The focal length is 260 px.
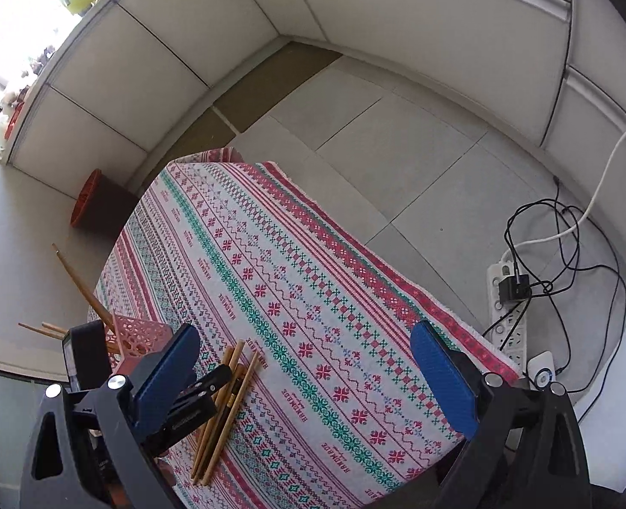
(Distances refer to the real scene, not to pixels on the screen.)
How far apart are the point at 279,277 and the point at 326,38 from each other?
2.848 ft

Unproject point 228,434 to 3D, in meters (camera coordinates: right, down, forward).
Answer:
(-0.103, 0.224, 0.259)

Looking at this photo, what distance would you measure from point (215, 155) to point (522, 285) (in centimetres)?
62.7

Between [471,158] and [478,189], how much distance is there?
8.2cm

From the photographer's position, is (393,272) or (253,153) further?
(253,153)

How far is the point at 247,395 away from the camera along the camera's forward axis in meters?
0.264

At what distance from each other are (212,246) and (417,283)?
0.372 meters

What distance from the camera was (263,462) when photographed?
0.230 metres

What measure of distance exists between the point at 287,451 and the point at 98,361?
0.692ft

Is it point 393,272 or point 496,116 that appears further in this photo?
point 496,116

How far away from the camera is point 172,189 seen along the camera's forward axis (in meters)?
0.447

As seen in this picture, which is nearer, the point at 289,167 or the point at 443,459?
the point at 443,459

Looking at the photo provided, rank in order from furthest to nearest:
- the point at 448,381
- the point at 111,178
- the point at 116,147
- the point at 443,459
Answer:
1. the point at 111,178
2. the point at 116,147
3. the point at 443,459
4. the point at 448,381

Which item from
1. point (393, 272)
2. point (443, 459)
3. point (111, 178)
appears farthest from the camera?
point (111, 178)

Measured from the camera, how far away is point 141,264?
42.5 centimetres

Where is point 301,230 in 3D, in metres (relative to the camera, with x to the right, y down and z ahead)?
(-0.013, -0.027, 0.298)

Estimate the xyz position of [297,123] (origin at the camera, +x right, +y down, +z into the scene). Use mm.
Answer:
(-47, -402, 743)

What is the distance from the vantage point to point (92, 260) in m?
0.798

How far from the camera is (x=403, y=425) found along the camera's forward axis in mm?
193

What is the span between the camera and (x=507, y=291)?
1.076 ft

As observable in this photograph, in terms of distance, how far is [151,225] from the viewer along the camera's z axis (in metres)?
0.439

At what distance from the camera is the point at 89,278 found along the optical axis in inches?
29.05

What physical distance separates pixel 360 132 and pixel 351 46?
1.092ft
